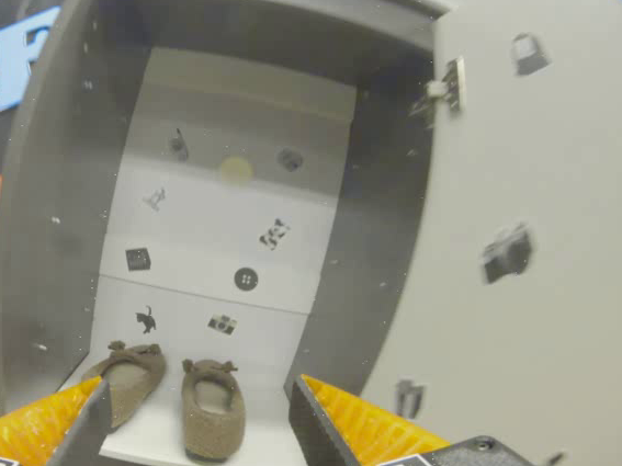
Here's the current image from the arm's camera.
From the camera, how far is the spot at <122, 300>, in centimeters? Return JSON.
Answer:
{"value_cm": 50.2}
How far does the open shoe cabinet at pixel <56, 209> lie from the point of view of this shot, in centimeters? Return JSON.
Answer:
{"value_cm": 29.1}
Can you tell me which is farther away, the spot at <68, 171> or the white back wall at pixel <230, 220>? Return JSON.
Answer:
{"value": "white back wall at pixel <230, 220>"}
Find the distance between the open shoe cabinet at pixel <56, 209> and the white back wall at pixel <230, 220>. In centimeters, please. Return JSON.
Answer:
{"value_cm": 28.9}
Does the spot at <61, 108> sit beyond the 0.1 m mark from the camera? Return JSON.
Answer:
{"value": true}
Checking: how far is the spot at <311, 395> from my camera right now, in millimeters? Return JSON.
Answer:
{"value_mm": 135}
